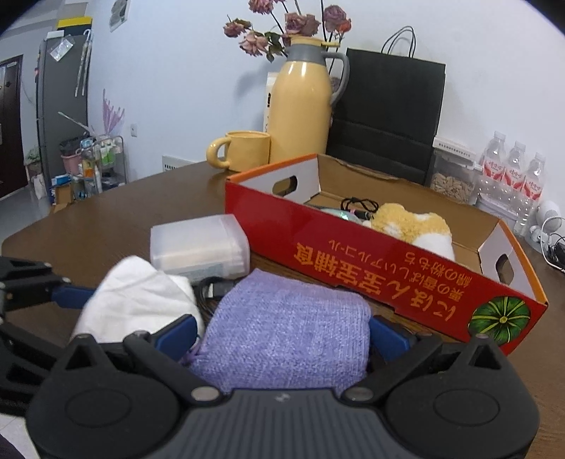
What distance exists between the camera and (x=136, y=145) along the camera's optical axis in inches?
53.72

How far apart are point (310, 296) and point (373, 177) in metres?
0.290

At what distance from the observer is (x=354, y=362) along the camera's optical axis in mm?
118

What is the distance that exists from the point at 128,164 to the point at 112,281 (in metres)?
1.770

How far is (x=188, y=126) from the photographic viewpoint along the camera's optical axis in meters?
1.042

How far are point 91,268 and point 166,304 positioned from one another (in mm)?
134

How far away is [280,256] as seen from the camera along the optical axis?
0.255m

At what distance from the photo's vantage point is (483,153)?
1.564 ft

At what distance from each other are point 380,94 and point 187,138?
0.905m

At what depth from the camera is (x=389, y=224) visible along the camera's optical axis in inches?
11.07

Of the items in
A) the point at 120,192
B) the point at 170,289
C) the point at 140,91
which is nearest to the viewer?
the point at 170,289

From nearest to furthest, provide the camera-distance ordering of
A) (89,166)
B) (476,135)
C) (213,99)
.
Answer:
(476,135) < (213,99) < (89,166)

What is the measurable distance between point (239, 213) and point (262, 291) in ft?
0.351

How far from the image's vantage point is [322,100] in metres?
0.474

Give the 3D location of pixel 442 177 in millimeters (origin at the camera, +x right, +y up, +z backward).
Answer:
(346, 168, -479)

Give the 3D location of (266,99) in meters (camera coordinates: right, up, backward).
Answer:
(-0.044, 0.398, -0.585)

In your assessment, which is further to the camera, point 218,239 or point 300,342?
point 218,239

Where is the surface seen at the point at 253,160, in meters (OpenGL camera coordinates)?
(-0.061, 0.193, -0.509)

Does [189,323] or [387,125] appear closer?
[189,323]

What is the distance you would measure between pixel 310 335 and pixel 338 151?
0.580 m

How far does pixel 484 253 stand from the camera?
12.22 inches

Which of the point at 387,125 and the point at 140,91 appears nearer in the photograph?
the point at 387,125

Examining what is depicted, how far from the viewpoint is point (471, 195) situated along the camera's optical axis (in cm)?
48.3
